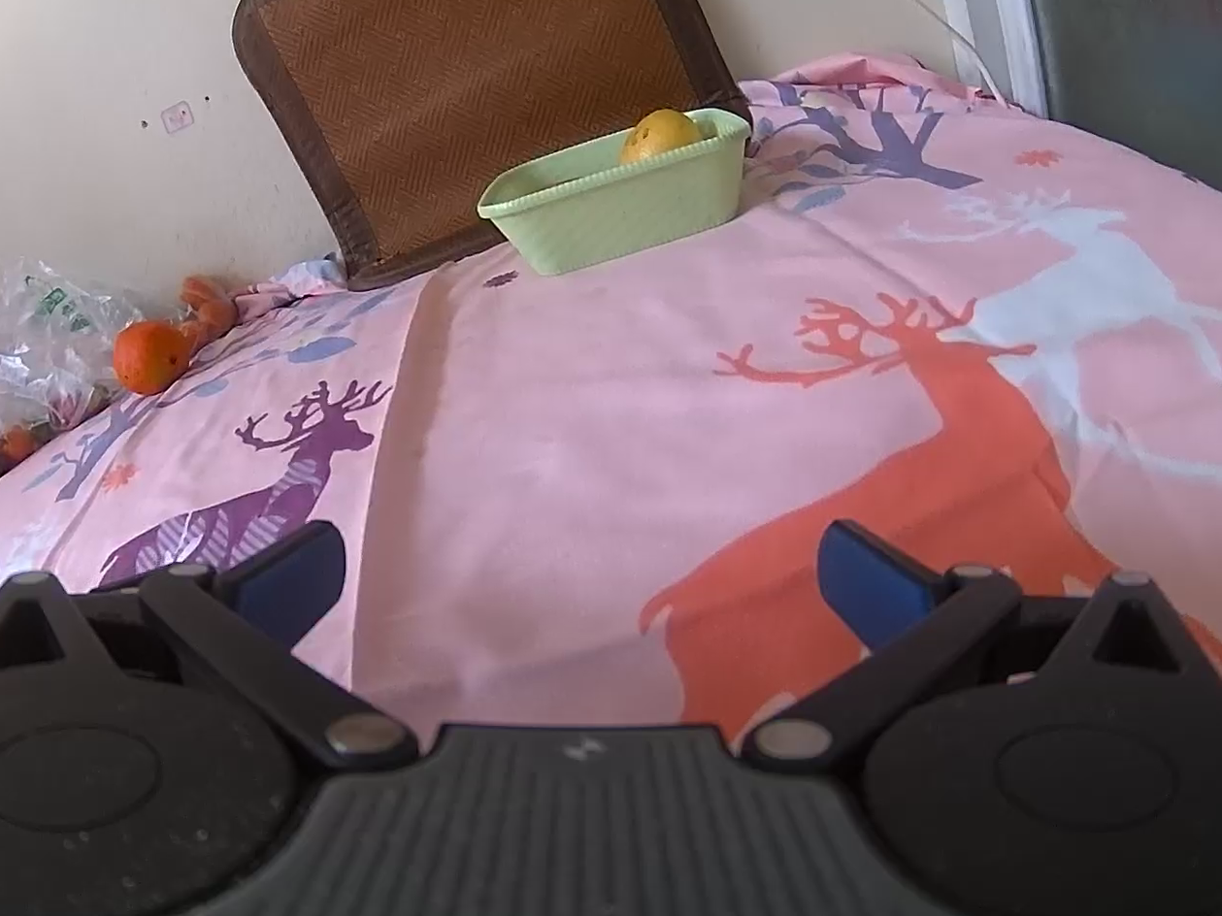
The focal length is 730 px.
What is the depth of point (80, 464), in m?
0.45
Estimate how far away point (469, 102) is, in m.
0.60
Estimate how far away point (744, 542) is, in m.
0.20
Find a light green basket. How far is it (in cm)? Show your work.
Position in the image: (571, 207)
Edges: (500, 229), (743, 157)
Span in pixels = √((743 − 500)² + (229 − 157)²) = 253 px
Physical span ≈ 14.9 cm
Distance from the camera = focal length × physical span / span in pixels = 730 × 14.9 / 253 = 43.0 cm
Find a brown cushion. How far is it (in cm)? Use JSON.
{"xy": [511, 10], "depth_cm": 57.3}
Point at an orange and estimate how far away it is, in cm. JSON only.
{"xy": [149, 351], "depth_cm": 51.2}
